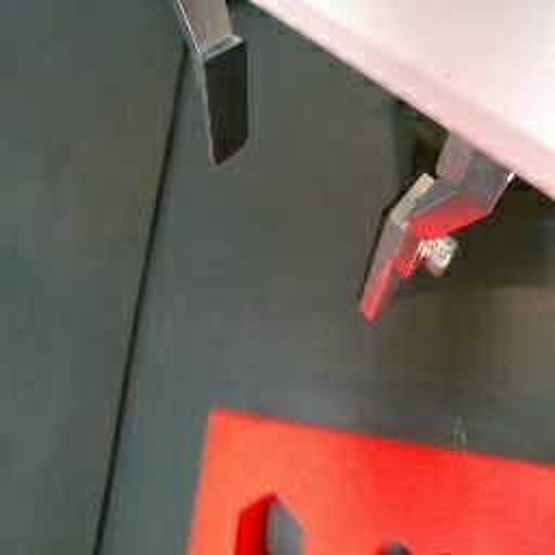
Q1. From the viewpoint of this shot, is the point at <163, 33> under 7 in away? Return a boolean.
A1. false

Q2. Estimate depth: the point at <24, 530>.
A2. 8.3 in

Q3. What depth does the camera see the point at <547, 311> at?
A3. 7.8 in

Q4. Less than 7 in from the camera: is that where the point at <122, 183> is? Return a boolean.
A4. false

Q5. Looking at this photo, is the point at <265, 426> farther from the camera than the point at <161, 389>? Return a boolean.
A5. false

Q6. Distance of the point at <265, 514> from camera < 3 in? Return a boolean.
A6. false

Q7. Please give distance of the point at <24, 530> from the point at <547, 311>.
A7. 13.1 in

